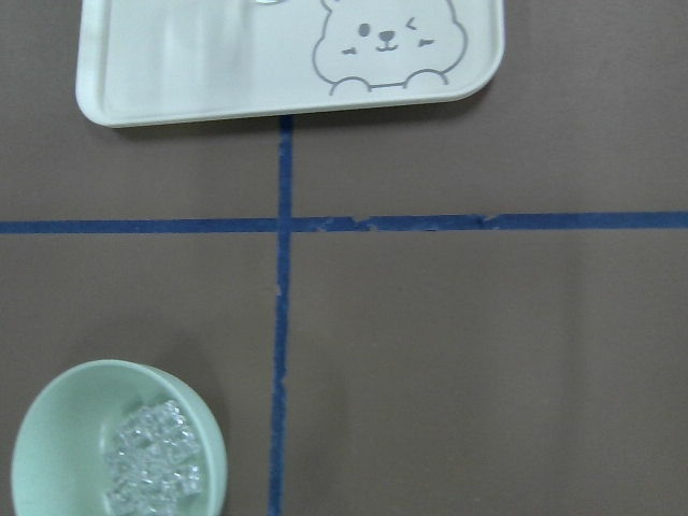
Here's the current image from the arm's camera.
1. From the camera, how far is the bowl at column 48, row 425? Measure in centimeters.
32
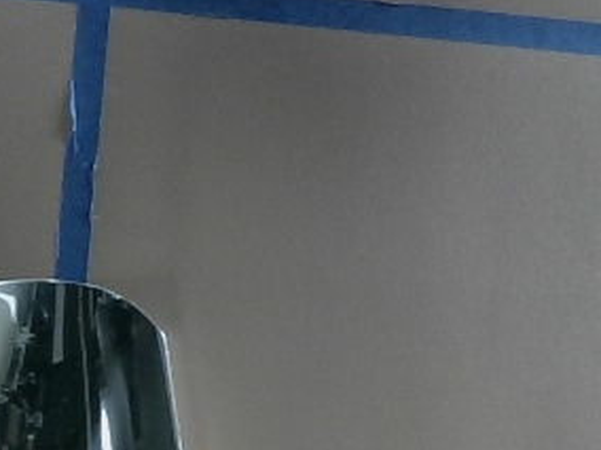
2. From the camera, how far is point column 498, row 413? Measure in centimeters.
31
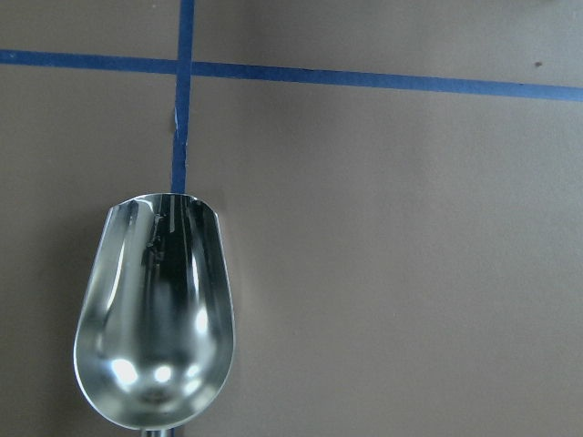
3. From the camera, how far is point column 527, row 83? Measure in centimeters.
32
